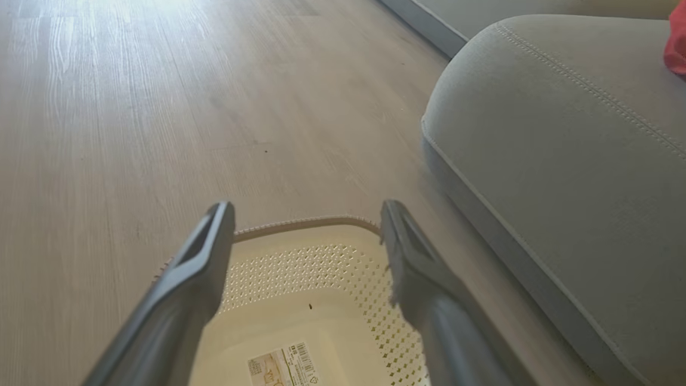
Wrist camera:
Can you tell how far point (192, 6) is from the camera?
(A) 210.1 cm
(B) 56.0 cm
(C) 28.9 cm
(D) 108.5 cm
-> D
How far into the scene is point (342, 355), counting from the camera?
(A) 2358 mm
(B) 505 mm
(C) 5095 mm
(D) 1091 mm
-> B
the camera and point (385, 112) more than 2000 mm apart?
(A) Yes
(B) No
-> B
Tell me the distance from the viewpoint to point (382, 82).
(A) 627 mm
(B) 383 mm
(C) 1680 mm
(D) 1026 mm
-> D
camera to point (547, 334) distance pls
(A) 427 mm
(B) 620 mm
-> B
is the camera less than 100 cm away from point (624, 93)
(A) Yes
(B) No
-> A
